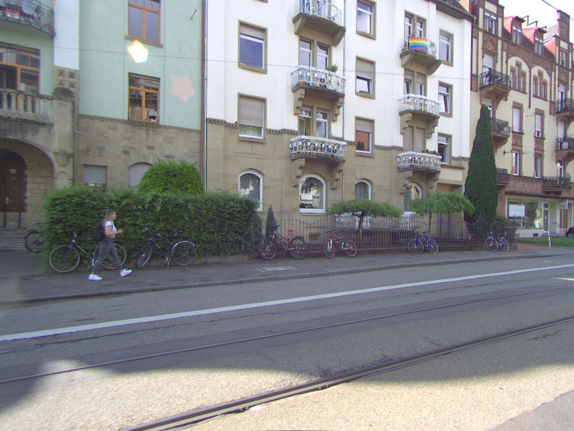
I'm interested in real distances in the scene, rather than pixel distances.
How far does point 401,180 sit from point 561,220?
23086 millimetres

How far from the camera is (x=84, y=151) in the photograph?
14.6m

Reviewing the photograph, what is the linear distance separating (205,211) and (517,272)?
30.3ft

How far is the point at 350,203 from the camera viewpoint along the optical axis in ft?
52.6

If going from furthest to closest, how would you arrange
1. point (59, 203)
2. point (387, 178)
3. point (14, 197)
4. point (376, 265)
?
1. point (387, 178)
2. point (14, 197)
3. point (376, 265)
4. point (59, 203)

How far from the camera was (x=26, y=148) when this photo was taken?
1328cm

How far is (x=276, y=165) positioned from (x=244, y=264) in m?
9.20

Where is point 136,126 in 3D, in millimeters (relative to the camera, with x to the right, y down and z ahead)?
(-6486, -3687, 15461)

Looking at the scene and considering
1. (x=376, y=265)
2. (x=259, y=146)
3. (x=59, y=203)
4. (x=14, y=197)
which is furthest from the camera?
(x=259, y=146)

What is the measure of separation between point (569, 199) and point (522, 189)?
10255 millimetres

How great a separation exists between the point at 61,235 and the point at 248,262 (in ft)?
16.3

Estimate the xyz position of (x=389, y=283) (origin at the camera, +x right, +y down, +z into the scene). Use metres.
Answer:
(2.33, 1.50, 7.96)

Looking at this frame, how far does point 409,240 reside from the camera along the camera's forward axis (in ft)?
58.9

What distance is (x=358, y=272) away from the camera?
9.84 metres

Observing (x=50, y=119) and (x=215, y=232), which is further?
(x=50, y=119)

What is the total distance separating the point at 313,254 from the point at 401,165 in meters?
12.0

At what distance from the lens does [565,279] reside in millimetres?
8678

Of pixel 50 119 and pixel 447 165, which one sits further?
pixel 447 165

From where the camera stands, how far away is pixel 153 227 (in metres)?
10.1

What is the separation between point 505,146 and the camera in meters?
28.6

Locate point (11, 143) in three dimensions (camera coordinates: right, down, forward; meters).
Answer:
(-9.93, -2.48, 13.09)

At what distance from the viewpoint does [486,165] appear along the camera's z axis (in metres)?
18.4

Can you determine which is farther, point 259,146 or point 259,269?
point 259,146
